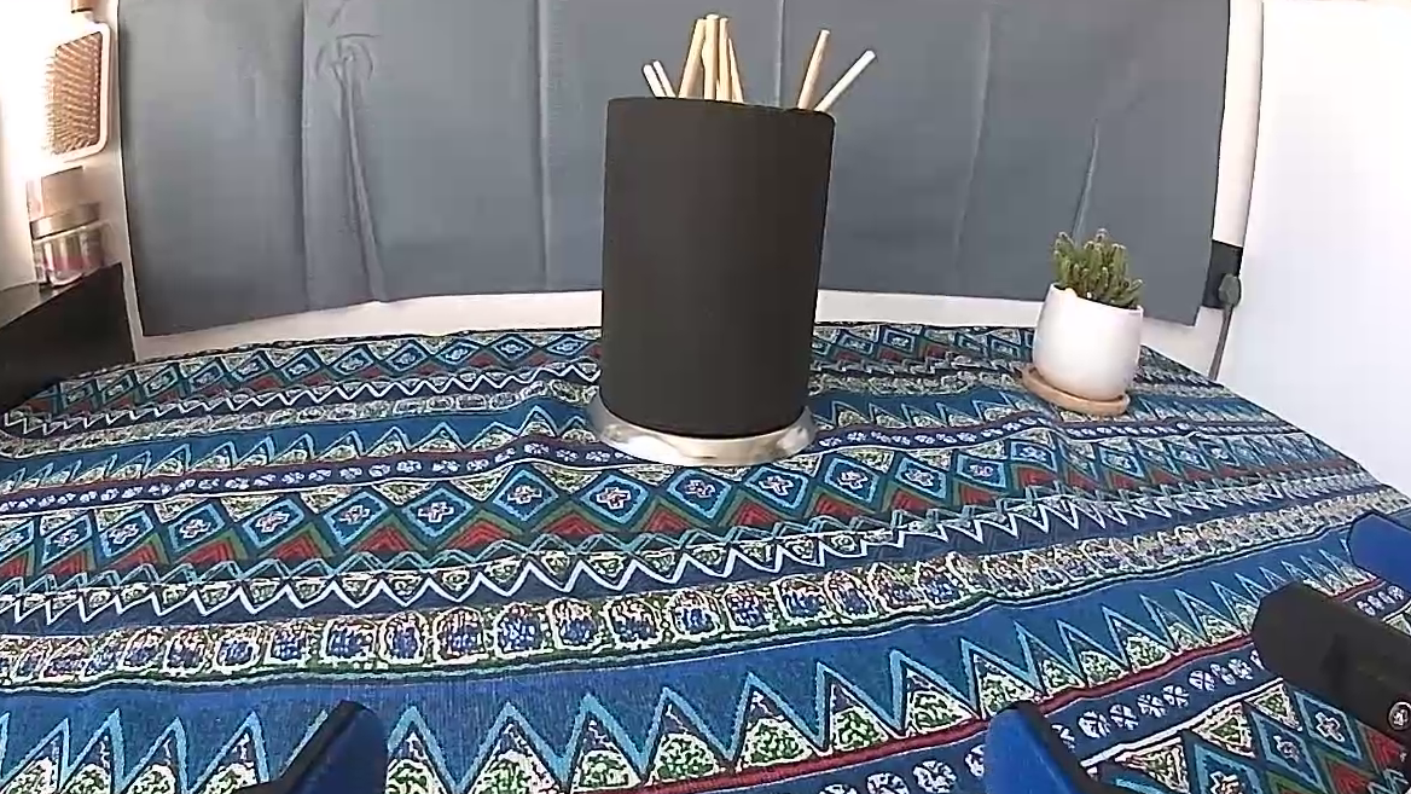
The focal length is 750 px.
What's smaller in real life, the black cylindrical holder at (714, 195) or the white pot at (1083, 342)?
The white pot
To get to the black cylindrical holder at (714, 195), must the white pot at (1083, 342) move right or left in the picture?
Left
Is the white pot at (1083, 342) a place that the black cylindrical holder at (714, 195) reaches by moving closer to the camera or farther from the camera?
Farther
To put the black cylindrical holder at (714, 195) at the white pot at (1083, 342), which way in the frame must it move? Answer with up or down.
Down
